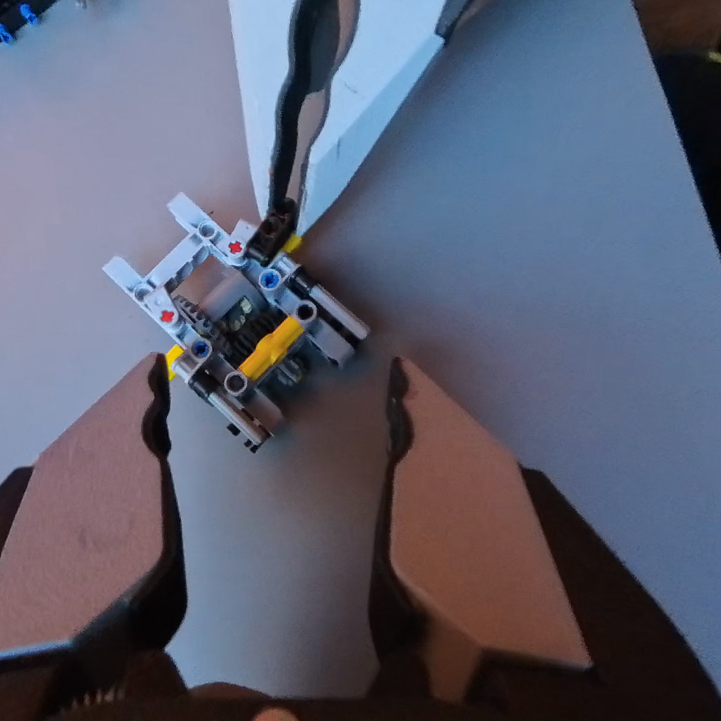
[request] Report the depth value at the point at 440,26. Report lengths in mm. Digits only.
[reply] 137
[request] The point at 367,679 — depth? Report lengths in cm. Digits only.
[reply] 14
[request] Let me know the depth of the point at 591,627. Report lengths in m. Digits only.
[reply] 0.07
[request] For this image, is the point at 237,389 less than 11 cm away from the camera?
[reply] No
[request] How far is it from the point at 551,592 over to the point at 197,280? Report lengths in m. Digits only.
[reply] 0.15
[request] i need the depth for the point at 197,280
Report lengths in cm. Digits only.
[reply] 18
